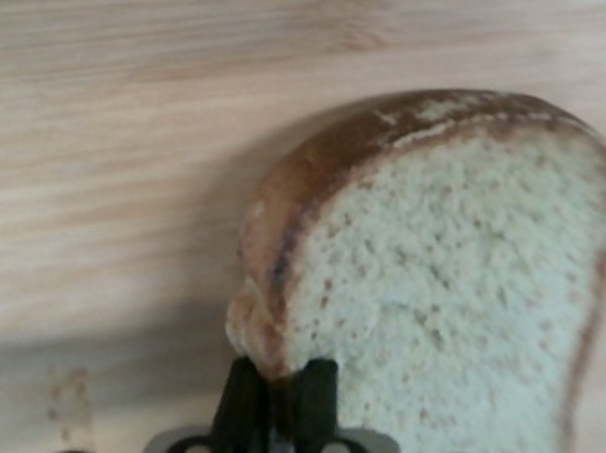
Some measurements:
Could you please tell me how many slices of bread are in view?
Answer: One slice.
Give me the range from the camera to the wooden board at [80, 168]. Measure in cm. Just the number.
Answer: 14.8
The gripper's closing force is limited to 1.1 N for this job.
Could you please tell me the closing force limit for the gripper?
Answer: The closing force limit is 1.1 N.
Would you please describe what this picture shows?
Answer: A slice of bread with a brown crust lies on a light wooden surface, with the dark fingers of a gripper at its lower left edge.
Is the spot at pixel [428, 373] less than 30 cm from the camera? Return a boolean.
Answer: true
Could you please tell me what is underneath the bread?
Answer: The bread is on a light wooden surface.
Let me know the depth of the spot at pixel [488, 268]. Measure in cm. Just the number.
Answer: 16.7
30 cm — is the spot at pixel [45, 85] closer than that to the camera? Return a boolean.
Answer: true
